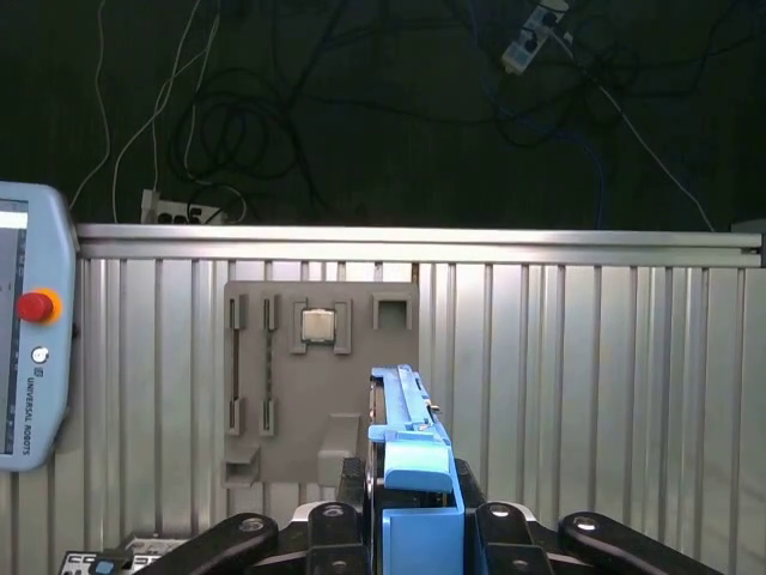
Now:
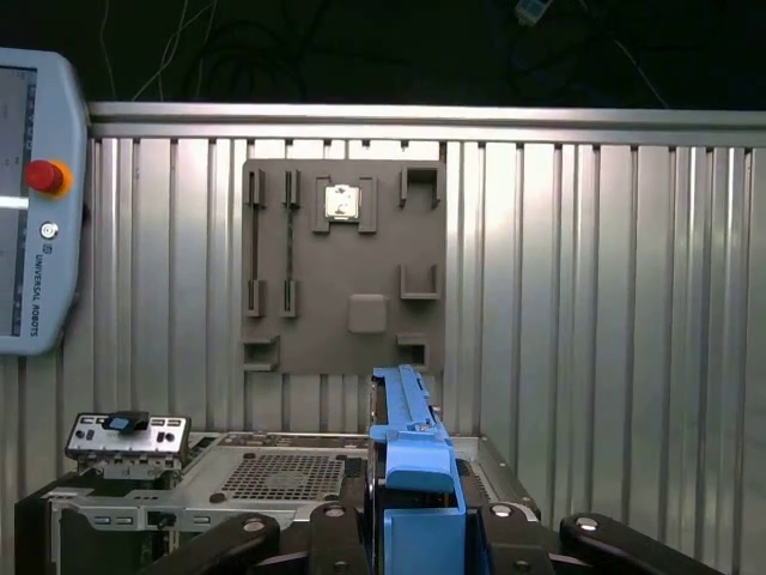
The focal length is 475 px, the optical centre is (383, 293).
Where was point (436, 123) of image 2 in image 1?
[409, 244]
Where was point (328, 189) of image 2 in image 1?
[305, 313]
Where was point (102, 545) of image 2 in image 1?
out of view
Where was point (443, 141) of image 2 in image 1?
[415, 263]
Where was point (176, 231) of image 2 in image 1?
[162, 348]
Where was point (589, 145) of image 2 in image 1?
[555, 265]
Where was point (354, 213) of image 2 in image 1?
[330, 336]
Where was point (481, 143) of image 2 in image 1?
[452, 263]
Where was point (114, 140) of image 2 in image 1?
[102, 261]
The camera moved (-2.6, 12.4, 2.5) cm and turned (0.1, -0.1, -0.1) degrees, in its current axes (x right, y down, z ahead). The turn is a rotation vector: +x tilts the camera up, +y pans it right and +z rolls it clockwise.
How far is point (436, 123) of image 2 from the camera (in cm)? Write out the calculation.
Same point in image 1: (409, 244)
Lens distortion: small
Without the rotation = (409, 244) rotated by (-0.1, 0.1, 0.1) degrees = (410, 245)
Disparity in y = 245 - 123 = 122 px
Pixels from centre = 245 - 293 = -48 px
Depth = (focal length * move down - pixels from centre * move ahead) / disparity = (475 * 12.4 - (-48) * 2.5) / 122 = (5890 - (-120)) / 122 = 6010 / 122 = 49.3 cm
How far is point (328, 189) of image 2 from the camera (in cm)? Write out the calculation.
Same point in image 1: (305, 313)
Lens distortion: small
Without the rotation = (305, 313) rotated by (-0.1, 0.1, 0.1) degrees = (306, 314)
Disparity in y = 314 - 189 = 125 px
Pixels from centre = 314 - 293 = 21 px
Depth = (focal length * move down - pixels from centre * move ahead) / disparity = (475 * 12.4 - 21 * 2.5) / 125 = (5890 - 52.5) / 125 = 5837.5 / 125 = 46.7 cm
